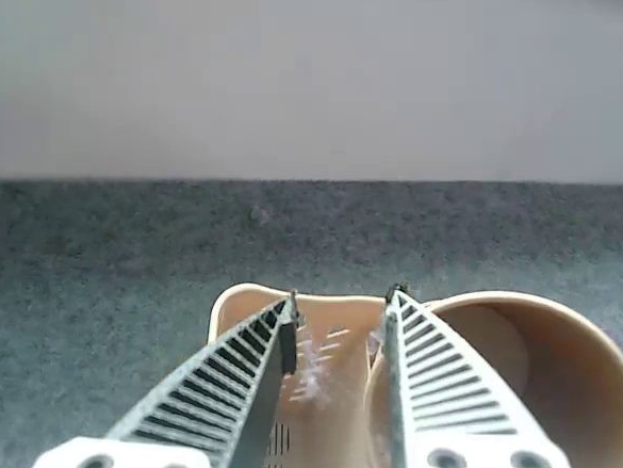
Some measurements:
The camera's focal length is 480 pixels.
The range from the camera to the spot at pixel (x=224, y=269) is 15.6 in.
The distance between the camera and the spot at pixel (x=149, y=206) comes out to 16.4 in.
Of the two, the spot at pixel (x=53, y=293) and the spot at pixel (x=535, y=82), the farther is the spot at pixel (x=535, y=82).
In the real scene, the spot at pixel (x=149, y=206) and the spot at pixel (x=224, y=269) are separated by 3.5 in, point to point.
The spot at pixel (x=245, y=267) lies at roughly 15.8 in from the camera.
